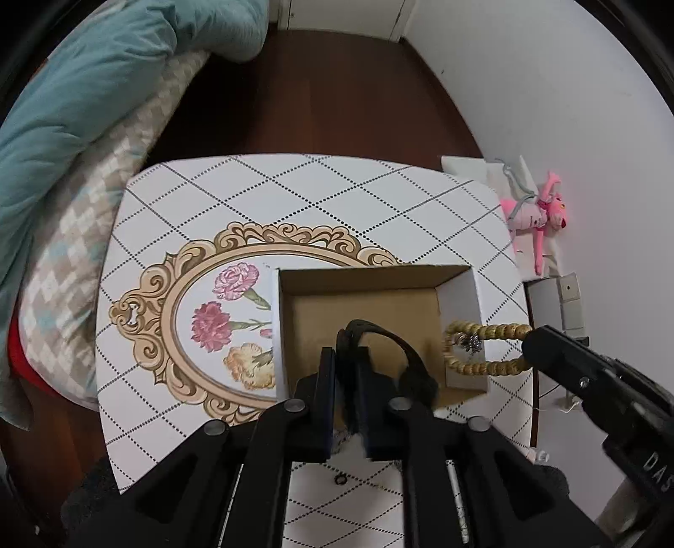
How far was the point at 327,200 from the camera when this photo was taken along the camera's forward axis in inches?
11.38

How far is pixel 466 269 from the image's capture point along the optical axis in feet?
0.74

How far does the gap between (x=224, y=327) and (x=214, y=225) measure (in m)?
0.11

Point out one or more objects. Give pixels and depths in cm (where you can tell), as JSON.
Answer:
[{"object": "black band", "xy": [406, 346]}, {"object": "bracelet", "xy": [484, 330]}, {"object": "small dark ring", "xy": [339, 479]}, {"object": "open white cardboard box", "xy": [366, 307], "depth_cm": 26.2}, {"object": "white diamond-patterned table", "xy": [295, 198], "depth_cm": 28.2}]

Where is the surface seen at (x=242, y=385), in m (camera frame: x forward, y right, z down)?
(0.223, -0.093, 0.094)

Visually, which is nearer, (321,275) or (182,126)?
(321,275)

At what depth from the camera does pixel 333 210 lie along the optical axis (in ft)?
0.94

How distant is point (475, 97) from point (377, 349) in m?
1.28

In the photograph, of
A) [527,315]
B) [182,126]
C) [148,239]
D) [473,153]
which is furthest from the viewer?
[473,153]

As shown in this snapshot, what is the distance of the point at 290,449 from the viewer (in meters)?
0.07

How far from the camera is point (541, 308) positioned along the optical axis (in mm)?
703

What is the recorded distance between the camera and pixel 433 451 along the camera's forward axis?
0.187 feet

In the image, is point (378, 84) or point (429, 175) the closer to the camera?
point (429, 175)

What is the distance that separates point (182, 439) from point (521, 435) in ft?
1.41

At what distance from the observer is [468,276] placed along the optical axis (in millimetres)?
225

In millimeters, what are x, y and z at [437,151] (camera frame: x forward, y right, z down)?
(986, 441, -608)

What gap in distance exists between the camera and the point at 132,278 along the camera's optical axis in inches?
8.80

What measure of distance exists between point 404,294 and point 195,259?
0.23 metres
